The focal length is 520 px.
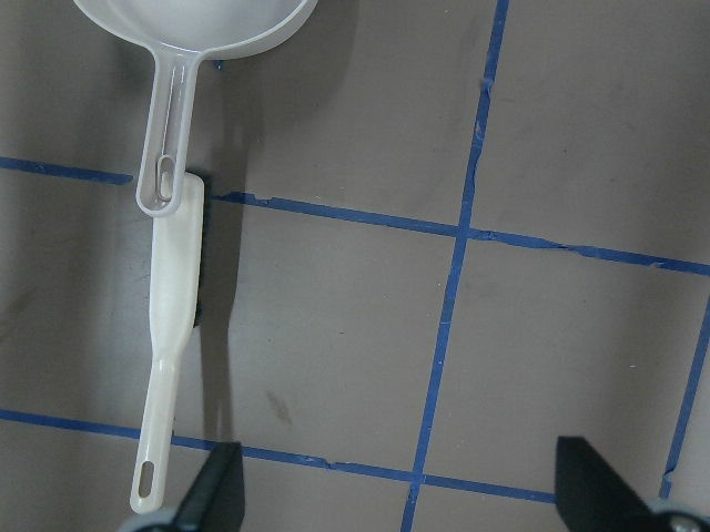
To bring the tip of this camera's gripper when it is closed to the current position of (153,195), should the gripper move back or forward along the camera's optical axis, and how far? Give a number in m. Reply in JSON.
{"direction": "forward", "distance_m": 0.224}

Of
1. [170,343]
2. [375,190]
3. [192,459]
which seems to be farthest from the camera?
[192,459]

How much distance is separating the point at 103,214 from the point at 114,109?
0.311 feet

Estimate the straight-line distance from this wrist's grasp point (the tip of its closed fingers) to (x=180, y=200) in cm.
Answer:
28.6

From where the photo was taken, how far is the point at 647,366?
0.479m

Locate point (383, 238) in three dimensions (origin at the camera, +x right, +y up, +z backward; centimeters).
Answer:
(2.3, 2.5, -46.8)

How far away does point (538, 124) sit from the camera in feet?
1.487

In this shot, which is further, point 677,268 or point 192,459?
point 192,459

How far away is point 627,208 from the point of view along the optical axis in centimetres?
46.1

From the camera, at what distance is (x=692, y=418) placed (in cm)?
48.4

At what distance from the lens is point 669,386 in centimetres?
48.1

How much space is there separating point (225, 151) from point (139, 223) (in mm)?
104

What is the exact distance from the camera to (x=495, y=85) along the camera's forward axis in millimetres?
450

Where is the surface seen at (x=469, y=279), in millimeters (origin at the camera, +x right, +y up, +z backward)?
(103, -13, -471)

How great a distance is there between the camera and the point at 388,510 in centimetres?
50.1

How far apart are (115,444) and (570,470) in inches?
18.83

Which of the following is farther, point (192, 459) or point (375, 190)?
point (192, 459)

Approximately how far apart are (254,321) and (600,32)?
39.8 cm

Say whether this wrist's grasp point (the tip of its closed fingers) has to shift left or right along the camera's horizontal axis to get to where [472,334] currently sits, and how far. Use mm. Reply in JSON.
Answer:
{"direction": "right", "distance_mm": 94}

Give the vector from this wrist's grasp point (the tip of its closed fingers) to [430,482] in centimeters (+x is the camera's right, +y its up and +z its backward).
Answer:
(5.9, -15.1, -33.7)

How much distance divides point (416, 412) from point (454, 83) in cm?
30.2

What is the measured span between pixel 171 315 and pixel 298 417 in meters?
0.155

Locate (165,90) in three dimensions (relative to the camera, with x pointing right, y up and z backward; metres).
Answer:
(-0.146, 0.134, -0.393)

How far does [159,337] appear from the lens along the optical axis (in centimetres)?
43.1

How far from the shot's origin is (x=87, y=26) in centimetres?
45.0

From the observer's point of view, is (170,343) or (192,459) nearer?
(170,343)

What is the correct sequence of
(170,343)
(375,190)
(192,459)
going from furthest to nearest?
(192,459), (375,190), (170,343)
